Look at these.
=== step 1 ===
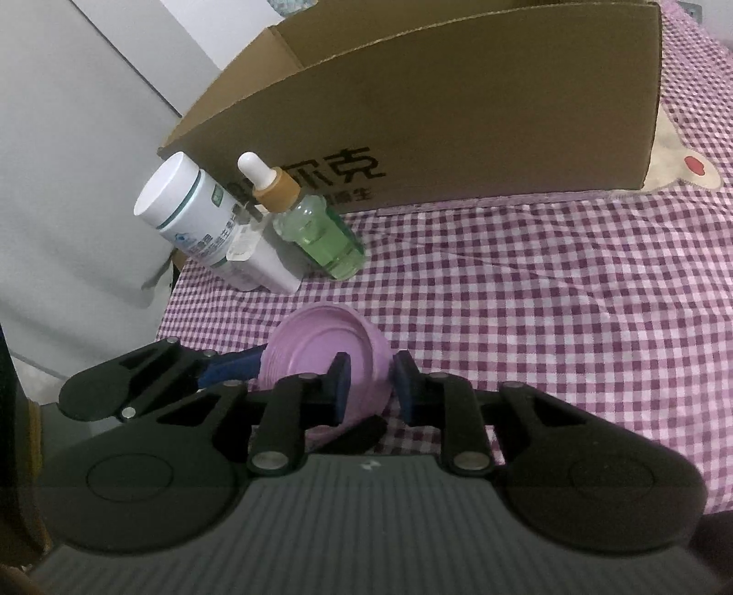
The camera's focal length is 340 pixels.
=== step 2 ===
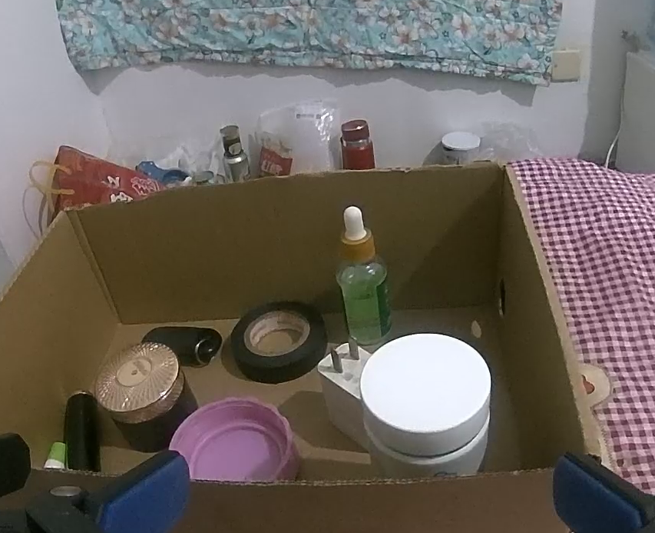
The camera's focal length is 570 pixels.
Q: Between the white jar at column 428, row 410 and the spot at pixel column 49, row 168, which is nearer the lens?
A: The white jar at column 428, row 410.
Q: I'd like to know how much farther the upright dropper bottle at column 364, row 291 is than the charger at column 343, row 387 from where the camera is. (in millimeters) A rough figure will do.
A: ~52 mm.
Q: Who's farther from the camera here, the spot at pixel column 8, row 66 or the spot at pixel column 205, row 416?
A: The spot at pixel column 8, row 66.
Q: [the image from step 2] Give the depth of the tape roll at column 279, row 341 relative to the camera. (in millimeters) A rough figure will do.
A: ~402 mm.
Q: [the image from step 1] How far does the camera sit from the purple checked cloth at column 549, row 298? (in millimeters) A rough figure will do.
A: ~157 mm.
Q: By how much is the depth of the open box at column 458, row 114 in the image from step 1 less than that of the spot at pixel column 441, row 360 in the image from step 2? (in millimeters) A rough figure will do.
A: 88 mm.
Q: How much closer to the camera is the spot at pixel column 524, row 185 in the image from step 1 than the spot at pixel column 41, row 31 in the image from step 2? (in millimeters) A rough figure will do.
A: 1086 mm.
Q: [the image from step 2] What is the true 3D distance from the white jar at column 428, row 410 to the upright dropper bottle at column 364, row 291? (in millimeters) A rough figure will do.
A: ~142 mm.
